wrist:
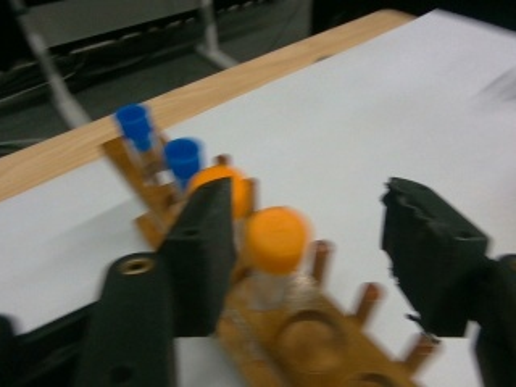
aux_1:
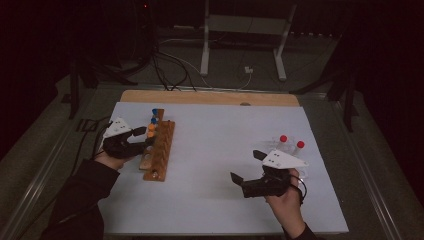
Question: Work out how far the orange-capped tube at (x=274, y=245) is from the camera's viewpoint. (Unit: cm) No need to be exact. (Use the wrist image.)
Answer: 11

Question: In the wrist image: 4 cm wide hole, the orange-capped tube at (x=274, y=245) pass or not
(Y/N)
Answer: Y.

